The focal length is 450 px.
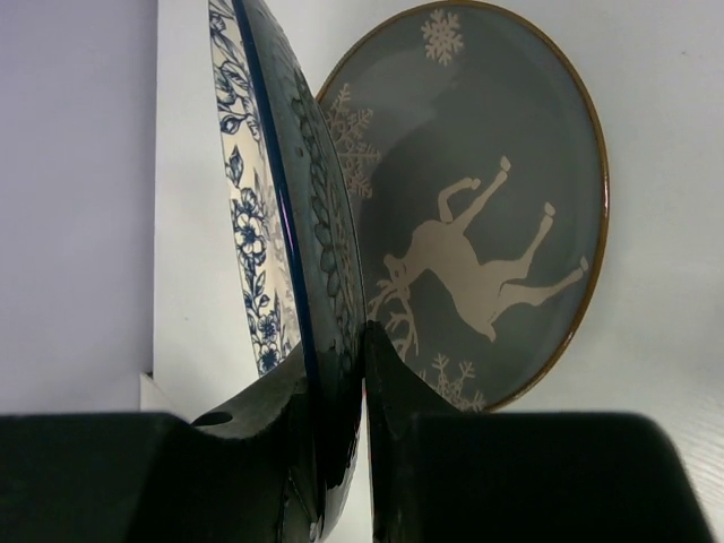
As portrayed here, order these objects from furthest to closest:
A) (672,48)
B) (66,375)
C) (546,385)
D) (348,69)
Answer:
(66,375) → (348,69) → (546,385) → (672,48)

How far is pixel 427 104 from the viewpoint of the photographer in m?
0.244

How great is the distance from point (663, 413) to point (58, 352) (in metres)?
0.662

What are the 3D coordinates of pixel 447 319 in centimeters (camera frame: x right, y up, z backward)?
(4.5, -2.4, -24.3)

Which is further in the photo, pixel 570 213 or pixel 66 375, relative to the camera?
pixel 66 375

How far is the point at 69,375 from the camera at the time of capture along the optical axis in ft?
1.976

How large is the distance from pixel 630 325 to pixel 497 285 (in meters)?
0.062

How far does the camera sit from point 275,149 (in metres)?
0.103

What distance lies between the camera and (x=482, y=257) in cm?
22.6

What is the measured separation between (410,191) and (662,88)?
126 mm

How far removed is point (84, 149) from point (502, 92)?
0.516m

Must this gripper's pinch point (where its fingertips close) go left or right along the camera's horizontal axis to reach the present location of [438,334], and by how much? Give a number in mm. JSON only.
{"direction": "right", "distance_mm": 46}

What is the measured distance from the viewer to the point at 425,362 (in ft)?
0.834

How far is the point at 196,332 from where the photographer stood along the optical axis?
53.0 centimetres

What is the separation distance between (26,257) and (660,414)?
2.073 feet

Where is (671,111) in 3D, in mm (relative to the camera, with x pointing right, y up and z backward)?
(130, 69, -187)

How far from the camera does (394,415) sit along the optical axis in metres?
0.072

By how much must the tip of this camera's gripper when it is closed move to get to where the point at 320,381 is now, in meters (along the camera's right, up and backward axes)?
(-0.005, -0.005, 0.046)

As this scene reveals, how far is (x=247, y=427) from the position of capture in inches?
2.59

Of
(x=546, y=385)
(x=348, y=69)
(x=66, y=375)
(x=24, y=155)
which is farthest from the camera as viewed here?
(x=66, y=375)

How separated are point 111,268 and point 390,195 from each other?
1.596 ft

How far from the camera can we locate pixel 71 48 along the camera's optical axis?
1.614 feet

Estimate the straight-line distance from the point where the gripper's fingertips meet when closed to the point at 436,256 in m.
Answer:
0.110

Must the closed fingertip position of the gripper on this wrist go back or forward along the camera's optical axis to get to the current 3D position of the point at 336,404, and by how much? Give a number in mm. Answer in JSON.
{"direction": "back", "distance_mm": 38}

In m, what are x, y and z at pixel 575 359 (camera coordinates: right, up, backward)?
(0.105, -0.042, -0.221)

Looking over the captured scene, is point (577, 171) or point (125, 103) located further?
point (125, 103)

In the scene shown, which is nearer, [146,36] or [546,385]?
[546,385]
